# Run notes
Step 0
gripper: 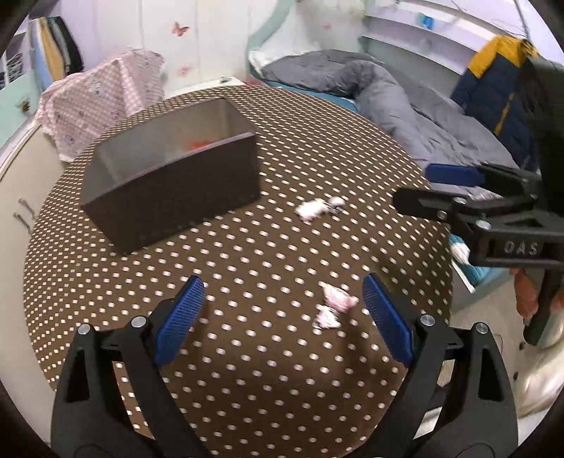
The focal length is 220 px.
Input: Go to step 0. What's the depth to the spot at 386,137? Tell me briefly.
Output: Roughly 27.9 centimetres from the viewpoint.
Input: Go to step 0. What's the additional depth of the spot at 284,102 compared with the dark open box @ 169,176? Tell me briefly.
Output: Approximately 20.2 centimetres.
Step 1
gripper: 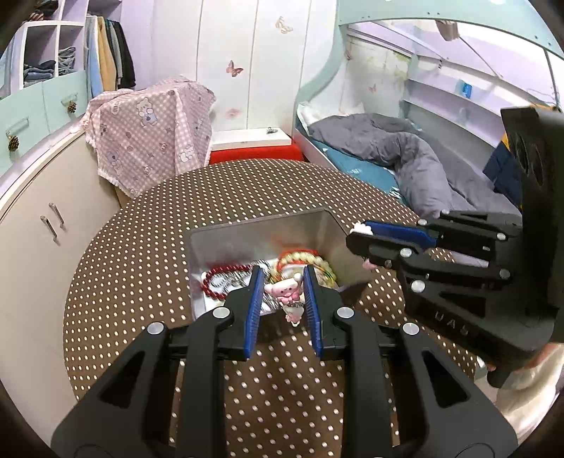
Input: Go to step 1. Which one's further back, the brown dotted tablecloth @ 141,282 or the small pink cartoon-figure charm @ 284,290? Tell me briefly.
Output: Farther: the brown dotted tablecloth
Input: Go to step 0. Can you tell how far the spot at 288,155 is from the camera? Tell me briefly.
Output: I'd estimate 23.4 centimetres.
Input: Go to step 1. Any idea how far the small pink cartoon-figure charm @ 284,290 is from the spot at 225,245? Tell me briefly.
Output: approx 10.1 centimetres
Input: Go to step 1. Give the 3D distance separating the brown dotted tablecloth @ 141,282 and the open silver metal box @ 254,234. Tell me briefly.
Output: Just about 14.6 centimetres.
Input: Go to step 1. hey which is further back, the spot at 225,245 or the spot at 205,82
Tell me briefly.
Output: The spot at 205,82 is more distant.
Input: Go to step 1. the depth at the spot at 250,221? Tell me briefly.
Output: Maybe 20.0 centimetres.
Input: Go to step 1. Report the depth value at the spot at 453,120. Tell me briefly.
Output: 120.8 centimetres, roughly.
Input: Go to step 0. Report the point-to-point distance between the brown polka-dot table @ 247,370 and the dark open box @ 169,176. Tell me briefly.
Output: It comes to 13.4 centimetres.
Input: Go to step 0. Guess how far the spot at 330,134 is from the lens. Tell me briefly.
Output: About 27.2 centimetres from the camera.
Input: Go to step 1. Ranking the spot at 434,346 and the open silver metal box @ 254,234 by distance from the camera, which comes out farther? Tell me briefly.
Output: The open silver metal box @ 254,234 is farther.
